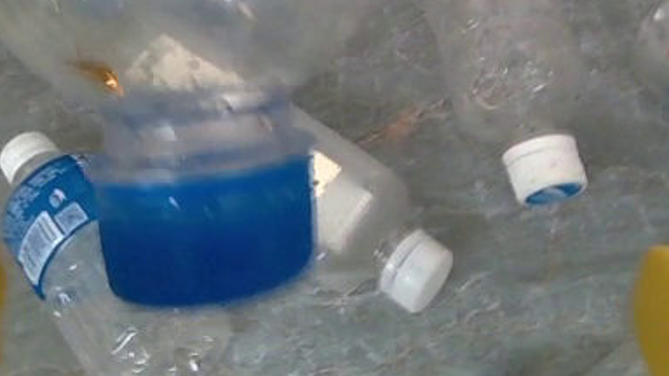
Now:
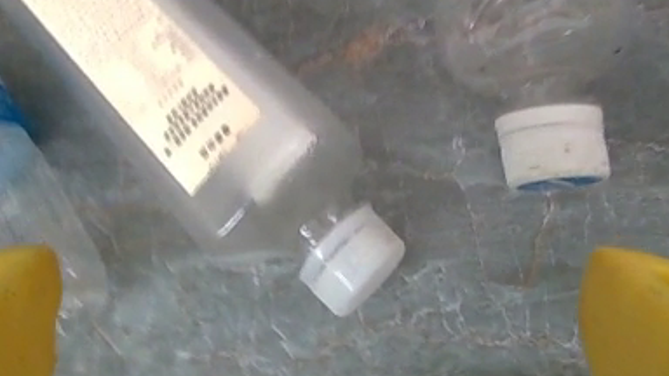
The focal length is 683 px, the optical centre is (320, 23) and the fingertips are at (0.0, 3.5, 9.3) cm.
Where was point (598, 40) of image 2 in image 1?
[562, 91]
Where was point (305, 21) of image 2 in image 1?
[353, 112]
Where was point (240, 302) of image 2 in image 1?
[332, 328]
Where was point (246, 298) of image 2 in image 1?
[336, 325]
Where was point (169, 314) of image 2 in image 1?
[277, 347]
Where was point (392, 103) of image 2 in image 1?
[427, 163]
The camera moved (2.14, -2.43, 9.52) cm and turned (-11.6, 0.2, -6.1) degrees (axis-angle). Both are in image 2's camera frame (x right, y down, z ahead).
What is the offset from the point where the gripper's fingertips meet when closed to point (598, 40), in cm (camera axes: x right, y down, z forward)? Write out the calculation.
In image 1: (562, 91)
Lens distortion: small
Without the rotation = (562, 91) rotated by (11.6, -0.2, 6.1) degrees = (557, -22)
Parallax in y = -22 − 40 = -62 px
Pixels from centre = -22 − 23 = -45 px
Depth = (focal length × move down − pixels from centre × move ahead) / parallax = (683 × (-2.43) − (-45) × 9.52) / (-62) = (-1659.69 − (-428.4)) / (-62) = -1231.29 / (-62) = 19.9 cm
Right of the camera = (x − centre x) × depth / focal length = (598 − 320) × 19.9 / 683 = 8.1 cm
Down from the camera = (y − centre y) × depth / focal length = (40 − 23) × 19.9 / 683 = 0.5 cm
Offset = (right, down, depth) − fingertips = (8.1, 0.5, 19.9) − (0.0, 3.5, 9.3) = (8.1, -3.0, 10.6) cm
Would the fingertips close on that exact spot? no
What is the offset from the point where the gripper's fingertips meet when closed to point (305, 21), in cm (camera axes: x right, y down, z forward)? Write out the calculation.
In image 1: (353, 112)
Lens distortion: small
Without the rotation = (353, 112) rotated by (11.6, -0.2, 6.1) degrees = (348, -24)
Parallax in y = -24 − 21 = -45 px
Pixels from centre = -24 − 23 = -47 px
Depth = (focal length × move down − pixels from centre × move ahead) / parallax = (683 × (-2.43) − (-47) × 9.52) / (-45) = (-1659.69 − (-447.44)) / (-45) = -1212.25 / (-45) = 26.9 cm
Right of the camera = (x − centre x) × depth / focal length = (305 − 320) × 26.9 / 683 = -0.6 cm
Down from the camera = (y − centre y) × depth / focal length = (21 − 23) × 26.9 / 683 = -0.1 cm
Offset = (right, down, depth) − fingertips = (-0.6, -0.1, 26.9) − (0.0, 3.5, 9.3) = (-0.6, -3.6, 17.6) cm
Would the fingertips close on that exact spot? no
